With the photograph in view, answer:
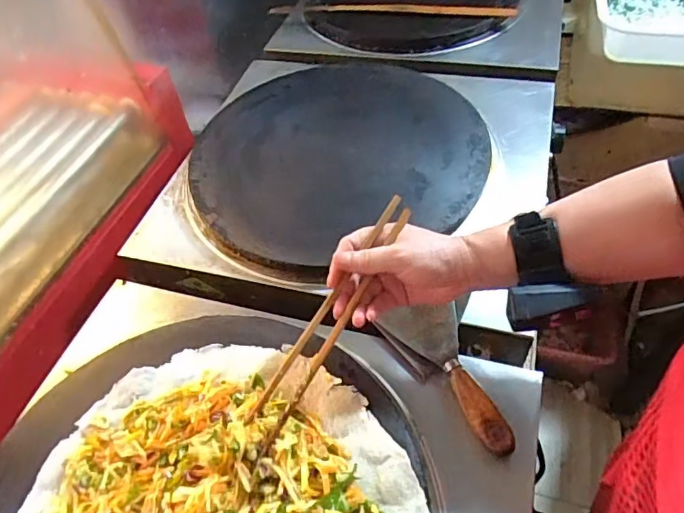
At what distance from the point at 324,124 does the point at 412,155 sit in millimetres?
138

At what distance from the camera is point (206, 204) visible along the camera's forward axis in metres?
0.630

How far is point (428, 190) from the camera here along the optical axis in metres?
0.615

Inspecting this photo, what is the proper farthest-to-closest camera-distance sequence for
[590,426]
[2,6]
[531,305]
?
[590,426] → [2,6] → [531,305]

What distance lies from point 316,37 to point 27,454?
744mm

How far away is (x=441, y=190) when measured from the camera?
0.616 meters

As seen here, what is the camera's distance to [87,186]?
744 millimetres

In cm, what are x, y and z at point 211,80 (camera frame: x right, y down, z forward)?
(-24.4, -32.8, 95.6)

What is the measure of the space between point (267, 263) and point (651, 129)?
791 mm

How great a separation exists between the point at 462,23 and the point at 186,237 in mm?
575

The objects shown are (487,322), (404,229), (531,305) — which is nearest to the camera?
(531,305)

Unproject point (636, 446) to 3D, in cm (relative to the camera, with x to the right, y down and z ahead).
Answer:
(18.6, 12.0, 32.3)

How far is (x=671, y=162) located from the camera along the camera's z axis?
0.398 metres

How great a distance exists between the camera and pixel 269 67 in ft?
2.703

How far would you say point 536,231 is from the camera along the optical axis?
0.421 m

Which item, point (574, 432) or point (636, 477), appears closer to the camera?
point (636, 477)

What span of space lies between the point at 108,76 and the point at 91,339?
371mm

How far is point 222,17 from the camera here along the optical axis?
92.5 cm

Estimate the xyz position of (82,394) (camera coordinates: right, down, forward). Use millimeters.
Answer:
(-251, 133, 493)

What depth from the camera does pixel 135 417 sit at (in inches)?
17.93

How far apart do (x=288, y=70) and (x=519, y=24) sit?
0.394 metres

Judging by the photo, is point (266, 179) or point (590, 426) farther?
point (590, 426)

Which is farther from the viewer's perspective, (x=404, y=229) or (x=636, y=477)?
(x=404, y=229)
